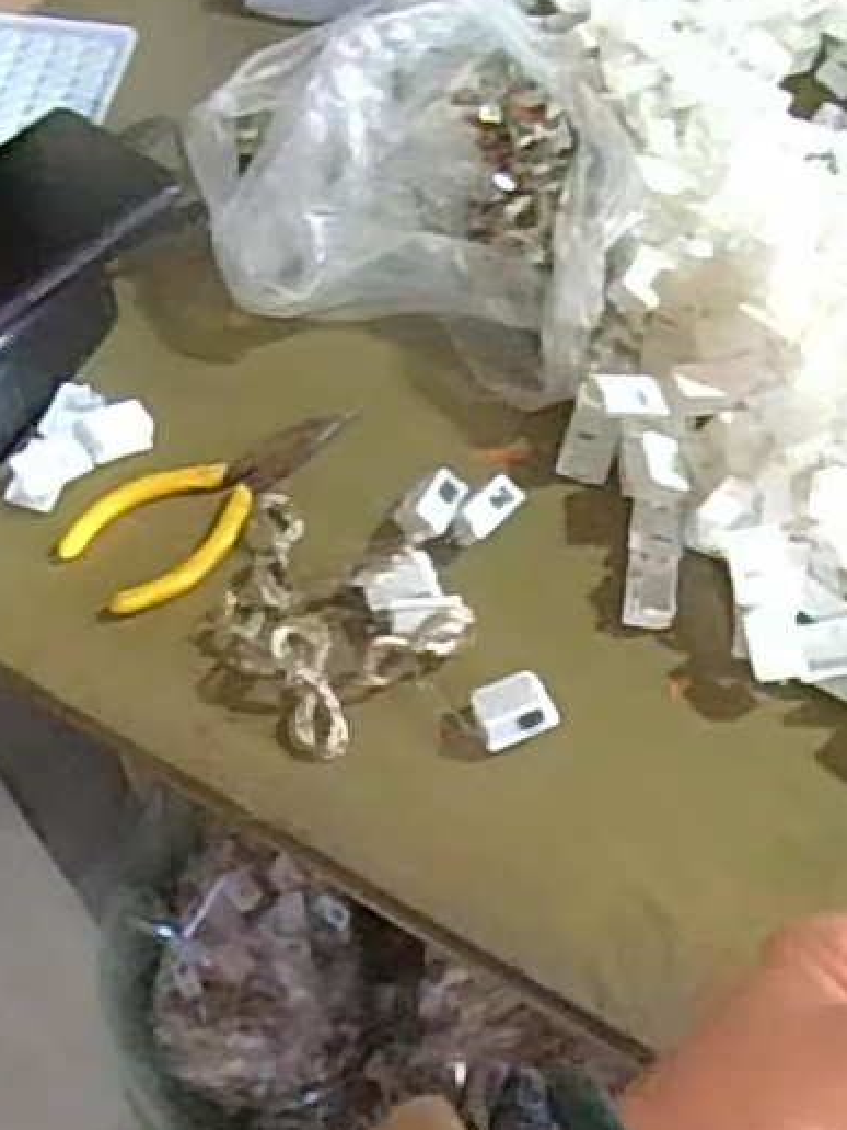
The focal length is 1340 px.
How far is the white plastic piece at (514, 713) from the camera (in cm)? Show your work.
Edges: (475, 729), (550, 695)
True size across the view ≈ 2.9 cm
Size in pixels = sqrt((550 - 475)^2 + (729 - 695)^2) = 82 px
Depth = focal length * true size / size in pixels = 1340 * 2.9 / 82 = 47.4 cm
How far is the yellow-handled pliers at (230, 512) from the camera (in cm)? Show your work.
Edges: (110, 617), (343, 415)
True size across the view ≈ 12.0 cm
Size in pixels = sqrt((343 - 110)^2 + (617 - 415)^2) = 308 px
Depth = focal length * true size / size in pixels = 1340 * 12.0 / 308 = 52.2 cm
